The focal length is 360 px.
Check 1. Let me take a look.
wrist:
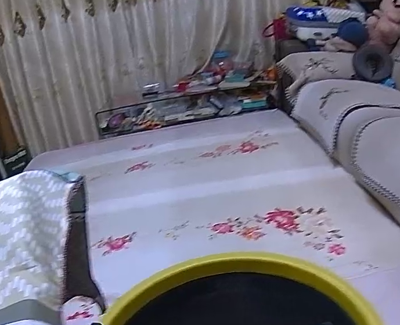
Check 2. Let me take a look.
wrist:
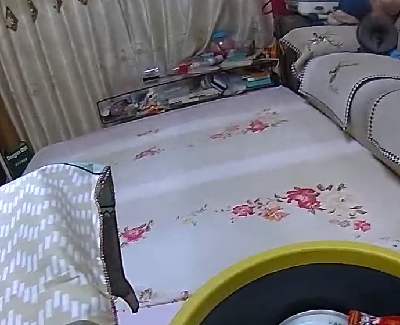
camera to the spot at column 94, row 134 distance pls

Depth: 241 cm.

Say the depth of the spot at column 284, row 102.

208 cm.

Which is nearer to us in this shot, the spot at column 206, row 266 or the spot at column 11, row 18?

It looks like the spot at column 206, row 266 is nearer.

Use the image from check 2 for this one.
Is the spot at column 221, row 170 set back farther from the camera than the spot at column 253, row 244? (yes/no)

yes

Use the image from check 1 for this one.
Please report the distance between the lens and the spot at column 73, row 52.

Estimated at 260 cm.

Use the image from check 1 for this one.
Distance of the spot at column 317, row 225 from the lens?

Roughly 114 cm from the viewpoint.

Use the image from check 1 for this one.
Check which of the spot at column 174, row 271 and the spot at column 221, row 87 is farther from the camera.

The spot at column 221, row 87, I'd say.

